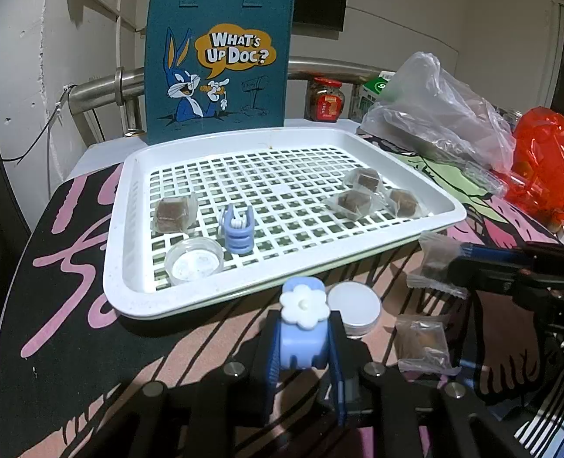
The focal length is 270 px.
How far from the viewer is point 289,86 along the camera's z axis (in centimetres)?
153.4

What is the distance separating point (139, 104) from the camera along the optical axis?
0.457 metres

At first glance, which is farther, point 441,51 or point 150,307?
point 441,51

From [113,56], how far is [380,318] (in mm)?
1061

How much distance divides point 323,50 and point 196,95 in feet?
4.914

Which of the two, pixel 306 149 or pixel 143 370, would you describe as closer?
pixel 143 370

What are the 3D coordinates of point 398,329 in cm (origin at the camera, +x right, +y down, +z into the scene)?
(7.4, 6.4, 15.1)

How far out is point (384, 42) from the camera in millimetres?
1556

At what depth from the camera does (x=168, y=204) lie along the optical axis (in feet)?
0.674

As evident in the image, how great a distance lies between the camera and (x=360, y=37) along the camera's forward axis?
1486mm

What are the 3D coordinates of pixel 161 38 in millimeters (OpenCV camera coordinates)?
(-202, -311, 321)

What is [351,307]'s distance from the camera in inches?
6.25

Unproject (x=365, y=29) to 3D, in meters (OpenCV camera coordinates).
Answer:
(0.551, -1.445, 1.450)

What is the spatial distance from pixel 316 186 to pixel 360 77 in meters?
0.497

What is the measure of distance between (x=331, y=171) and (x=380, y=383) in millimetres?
277

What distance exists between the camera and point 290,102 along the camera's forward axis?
63.09 inches

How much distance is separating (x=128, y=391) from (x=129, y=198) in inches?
6.14

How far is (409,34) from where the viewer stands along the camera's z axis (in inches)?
60.90

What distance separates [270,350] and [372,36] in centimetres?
213.2

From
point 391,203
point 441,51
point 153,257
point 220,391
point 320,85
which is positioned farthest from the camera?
point 441,51

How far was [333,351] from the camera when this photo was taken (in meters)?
0.088

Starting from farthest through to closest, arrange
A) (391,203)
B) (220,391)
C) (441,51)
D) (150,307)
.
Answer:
(441,51), (391,203), (150,307), (220,391)

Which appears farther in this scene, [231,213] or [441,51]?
[441,51]
